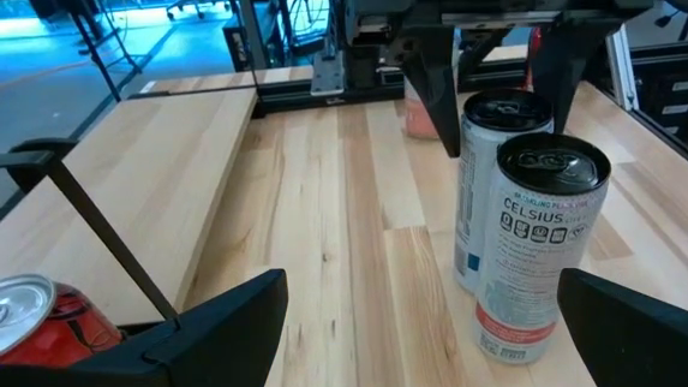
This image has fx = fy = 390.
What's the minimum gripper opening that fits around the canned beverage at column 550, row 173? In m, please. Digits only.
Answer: 0.052
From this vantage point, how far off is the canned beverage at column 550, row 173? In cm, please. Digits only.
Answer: 19.8
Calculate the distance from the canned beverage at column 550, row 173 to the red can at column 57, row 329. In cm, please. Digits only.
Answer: 25.2
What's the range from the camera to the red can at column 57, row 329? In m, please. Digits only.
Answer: 0.182
